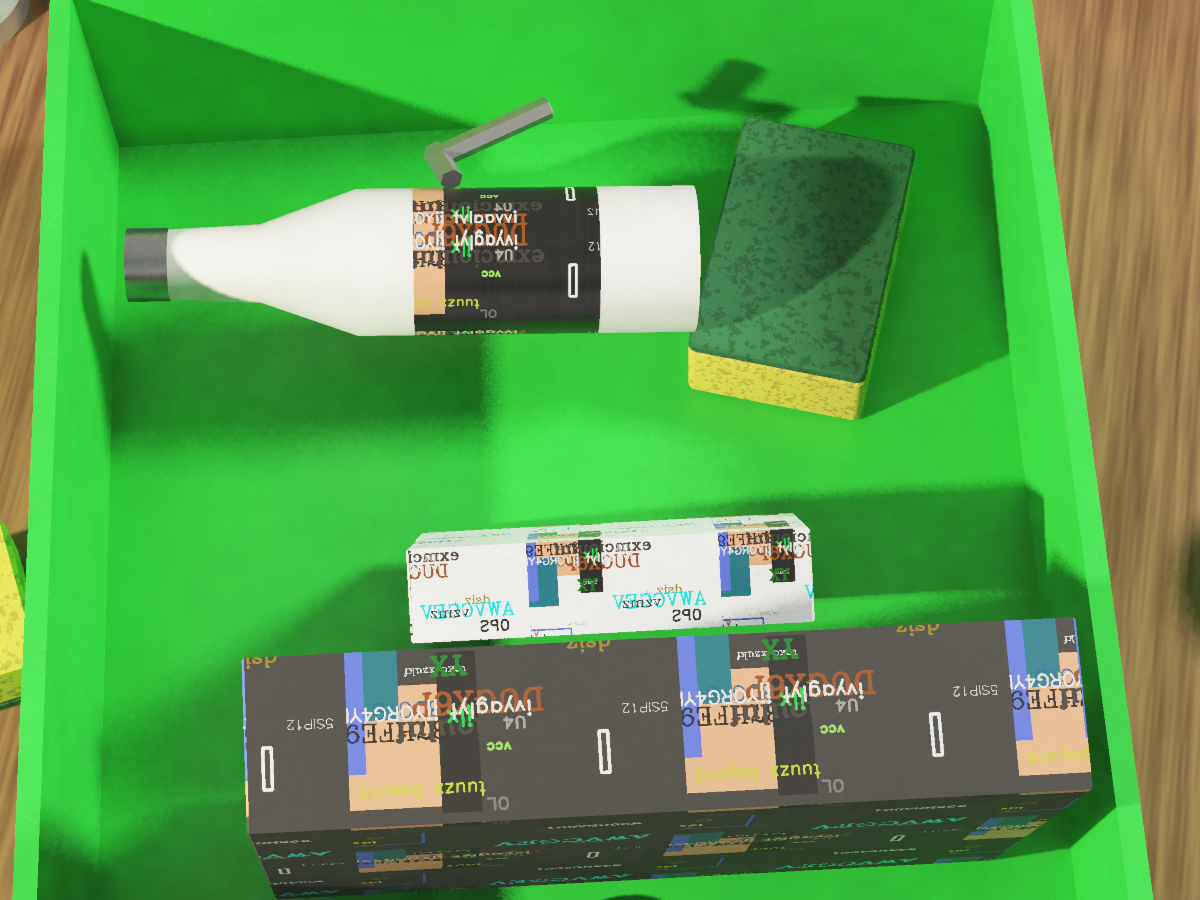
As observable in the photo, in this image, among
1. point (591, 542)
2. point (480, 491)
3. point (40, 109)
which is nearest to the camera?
point (591, 542)

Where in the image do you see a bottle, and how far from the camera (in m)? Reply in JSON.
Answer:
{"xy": [447, 261], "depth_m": 1.201}

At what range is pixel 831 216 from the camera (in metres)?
1.266

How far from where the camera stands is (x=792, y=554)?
3.741 ft

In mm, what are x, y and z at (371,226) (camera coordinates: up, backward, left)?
(89, -1202, 91)

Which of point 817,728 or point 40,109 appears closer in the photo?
point 817,728

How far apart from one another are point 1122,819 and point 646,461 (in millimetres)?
287

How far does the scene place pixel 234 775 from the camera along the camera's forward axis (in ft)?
3.952

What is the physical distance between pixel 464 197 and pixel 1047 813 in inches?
13.80

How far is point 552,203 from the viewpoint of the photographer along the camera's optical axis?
3.978ft

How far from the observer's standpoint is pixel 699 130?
133.5 centimetres

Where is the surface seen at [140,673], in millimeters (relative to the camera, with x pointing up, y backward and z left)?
(-91, -1225, 187)

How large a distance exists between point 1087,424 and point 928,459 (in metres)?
0.134

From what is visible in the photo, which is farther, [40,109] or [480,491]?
[40,109]

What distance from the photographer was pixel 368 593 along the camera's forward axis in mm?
1239

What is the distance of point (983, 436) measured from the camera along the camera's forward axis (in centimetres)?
126.4

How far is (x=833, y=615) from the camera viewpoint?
1.229 m

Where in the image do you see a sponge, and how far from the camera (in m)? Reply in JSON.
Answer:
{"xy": [801, 268], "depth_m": 1.256}

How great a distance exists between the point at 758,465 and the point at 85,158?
0.308 meters
